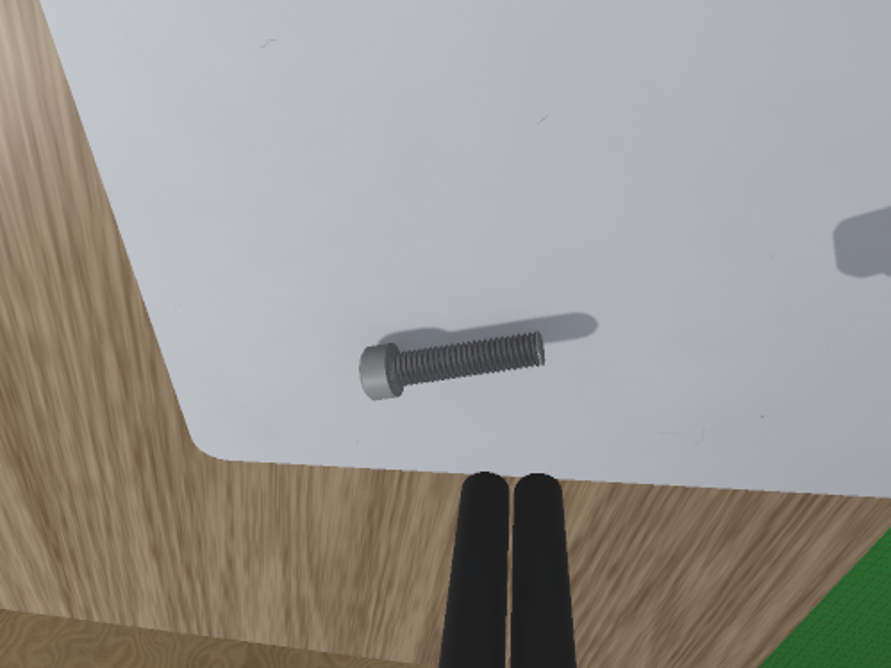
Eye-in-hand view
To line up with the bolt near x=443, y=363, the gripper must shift left.
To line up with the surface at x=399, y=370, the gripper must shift left.
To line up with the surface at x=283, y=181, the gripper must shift left.
